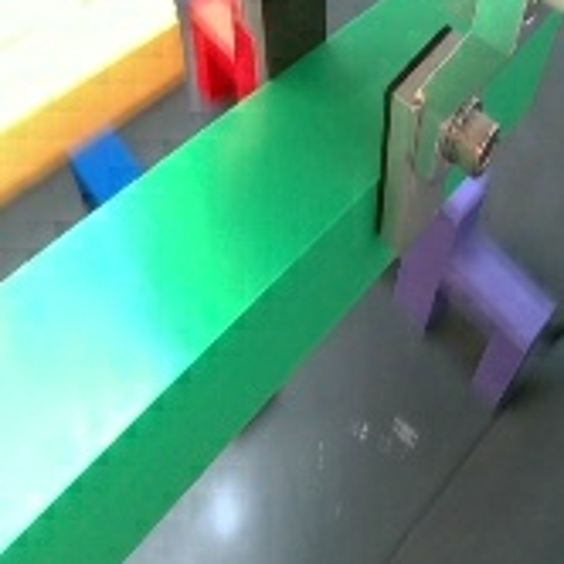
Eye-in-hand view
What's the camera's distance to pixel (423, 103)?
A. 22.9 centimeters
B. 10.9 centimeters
B

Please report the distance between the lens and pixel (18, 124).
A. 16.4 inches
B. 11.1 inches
A

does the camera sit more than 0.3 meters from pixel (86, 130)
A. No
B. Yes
B

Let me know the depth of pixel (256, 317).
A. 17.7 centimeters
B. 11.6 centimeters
B

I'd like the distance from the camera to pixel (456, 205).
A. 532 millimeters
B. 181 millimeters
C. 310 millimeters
C

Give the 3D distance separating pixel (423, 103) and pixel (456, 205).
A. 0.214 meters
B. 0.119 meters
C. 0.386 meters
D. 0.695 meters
A

